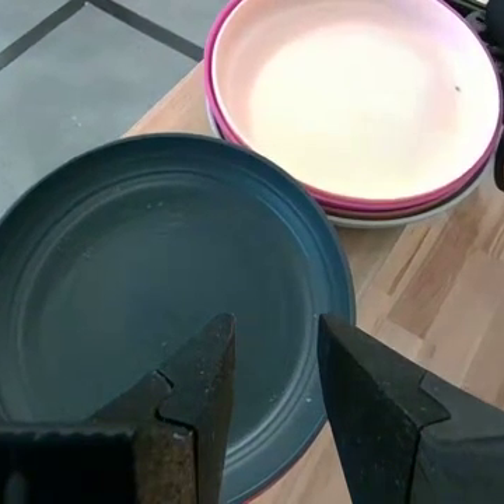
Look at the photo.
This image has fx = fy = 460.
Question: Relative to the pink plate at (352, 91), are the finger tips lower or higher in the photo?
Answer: lower

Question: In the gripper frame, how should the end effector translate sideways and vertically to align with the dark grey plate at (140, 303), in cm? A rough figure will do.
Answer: 6 centimeters to the left and 5 centimeters down

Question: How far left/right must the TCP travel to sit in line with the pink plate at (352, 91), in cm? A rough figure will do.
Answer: 7 centimeters to the right

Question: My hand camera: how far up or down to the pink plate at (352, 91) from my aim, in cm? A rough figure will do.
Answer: 6 centimeters up

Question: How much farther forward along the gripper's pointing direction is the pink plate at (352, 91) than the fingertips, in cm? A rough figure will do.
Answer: about 24 centimeters

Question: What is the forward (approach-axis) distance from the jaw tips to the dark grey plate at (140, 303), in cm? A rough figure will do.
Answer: about 13 centimeters

